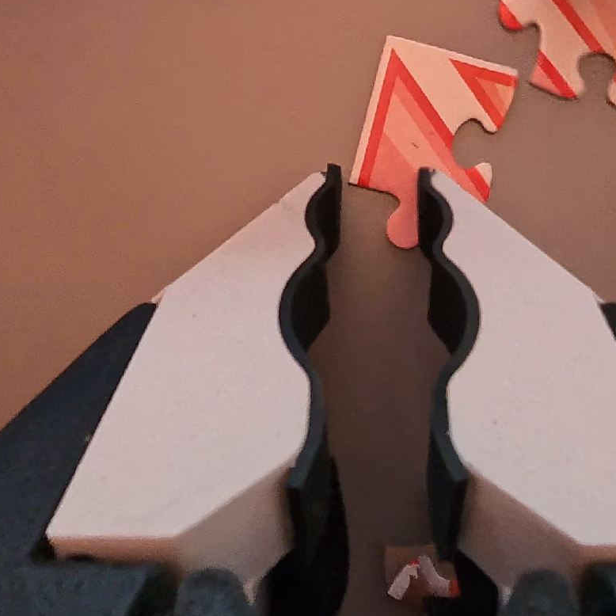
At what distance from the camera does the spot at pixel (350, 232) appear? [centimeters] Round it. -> Roughly 15 centimeters.
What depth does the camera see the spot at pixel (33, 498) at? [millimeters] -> Roughly 74 millimeters.
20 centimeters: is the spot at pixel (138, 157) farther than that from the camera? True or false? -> False.
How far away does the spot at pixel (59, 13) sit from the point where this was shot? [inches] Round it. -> Roughly 6 inches.
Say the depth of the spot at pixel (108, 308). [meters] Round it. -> Roughly 0.16 meters.
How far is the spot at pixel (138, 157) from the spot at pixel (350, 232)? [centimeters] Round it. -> Roughly 5 centimeters.
